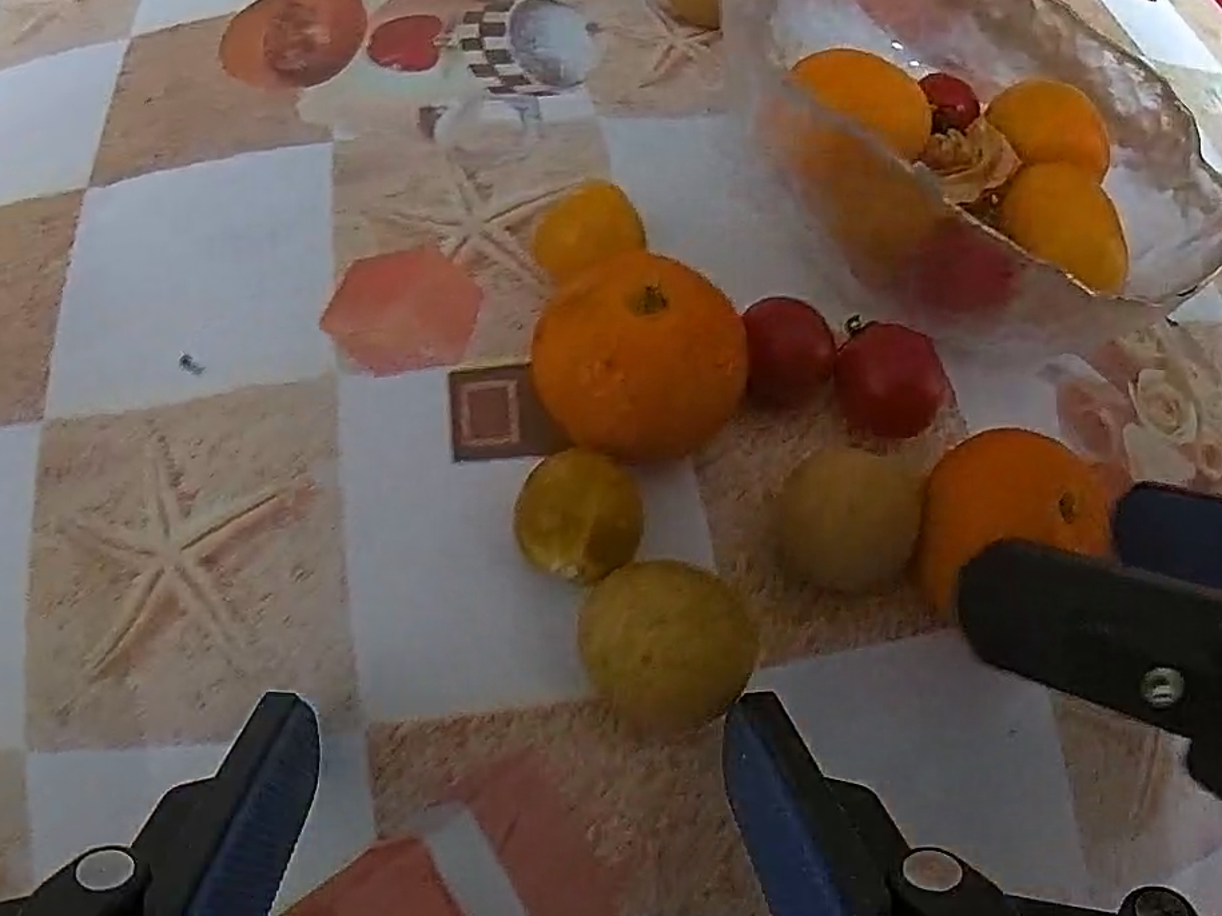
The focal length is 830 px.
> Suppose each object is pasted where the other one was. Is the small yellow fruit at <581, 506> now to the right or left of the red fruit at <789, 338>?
Right
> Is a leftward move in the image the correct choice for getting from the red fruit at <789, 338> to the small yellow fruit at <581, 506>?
Yes
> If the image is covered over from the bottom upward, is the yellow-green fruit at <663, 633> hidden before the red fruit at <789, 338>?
Yes
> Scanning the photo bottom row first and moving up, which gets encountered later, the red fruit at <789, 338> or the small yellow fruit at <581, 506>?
The red fruit
